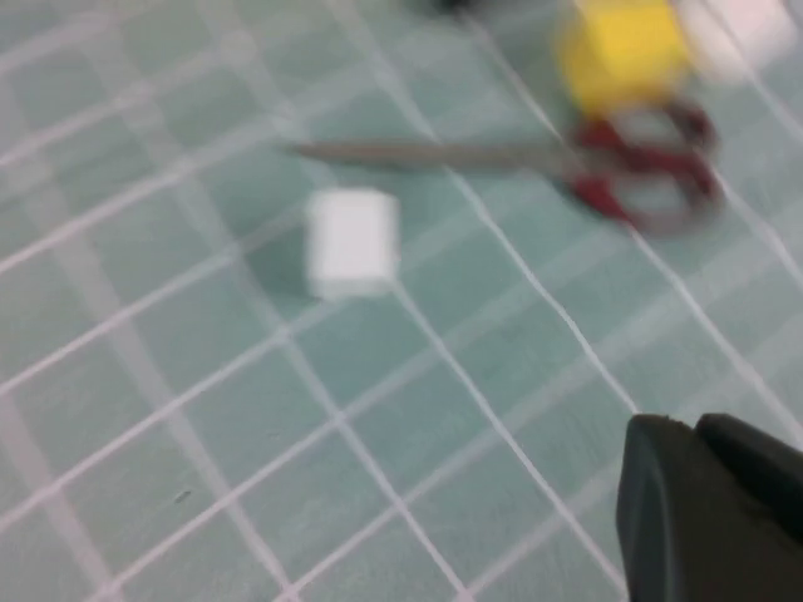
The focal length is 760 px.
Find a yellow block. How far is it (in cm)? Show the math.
Pixel: (622, 55)
Opposite edges: (561, 65), (683, 36)
Apparent size = √((683 - 561)² + (65 - 36)²) = 125 px
Physical size ≈ 5.2 cm
Depth = focal length · physical size / apparent size = 760 · 5.2 / 125 = 31.6 cm
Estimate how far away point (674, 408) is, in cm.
30.4
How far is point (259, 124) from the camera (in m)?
0.321
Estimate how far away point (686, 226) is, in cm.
32.6
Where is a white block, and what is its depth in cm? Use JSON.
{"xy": [353, 228], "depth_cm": 27.6}
